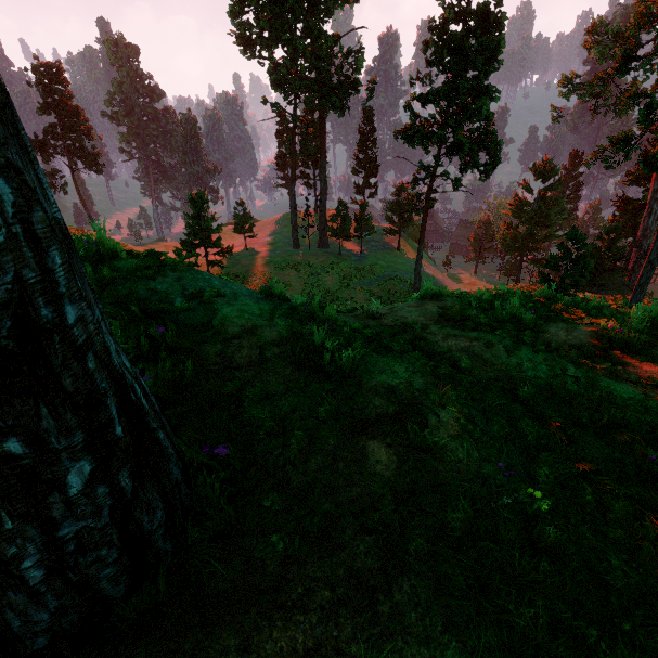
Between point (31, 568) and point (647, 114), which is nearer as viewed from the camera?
point (31, 568)

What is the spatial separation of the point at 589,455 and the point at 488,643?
2198mm

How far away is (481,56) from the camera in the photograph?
22426mm

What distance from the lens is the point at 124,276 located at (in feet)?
15.4

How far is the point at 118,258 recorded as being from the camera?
5.21 metres

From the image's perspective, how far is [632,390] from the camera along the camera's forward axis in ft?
13.3

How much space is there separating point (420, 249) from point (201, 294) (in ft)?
92.7

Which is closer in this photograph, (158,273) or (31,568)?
(31,568)

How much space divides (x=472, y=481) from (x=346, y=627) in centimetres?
127

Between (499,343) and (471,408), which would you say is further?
(499,343)

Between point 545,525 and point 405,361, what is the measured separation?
6.05 ft

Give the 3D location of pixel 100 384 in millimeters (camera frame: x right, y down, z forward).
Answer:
(-1036, 252, 1584)

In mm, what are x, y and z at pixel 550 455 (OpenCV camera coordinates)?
(1977, 1133, 3046)

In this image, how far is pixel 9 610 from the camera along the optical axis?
143 centimetres

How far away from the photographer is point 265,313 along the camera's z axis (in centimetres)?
456

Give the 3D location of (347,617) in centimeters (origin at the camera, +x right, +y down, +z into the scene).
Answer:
(10, 150, 178)

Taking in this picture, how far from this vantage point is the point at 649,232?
3535 centimetres

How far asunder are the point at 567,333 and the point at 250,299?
209 inches

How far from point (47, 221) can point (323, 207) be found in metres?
44.6

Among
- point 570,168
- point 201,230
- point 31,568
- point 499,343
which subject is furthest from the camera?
point 570,168

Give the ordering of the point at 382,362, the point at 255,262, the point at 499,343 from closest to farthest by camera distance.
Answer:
the point at 382,362 → the point at 499,343 → the point at 255,262

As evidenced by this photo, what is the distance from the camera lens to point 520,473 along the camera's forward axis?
2.66m

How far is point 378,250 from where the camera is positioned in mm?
46664
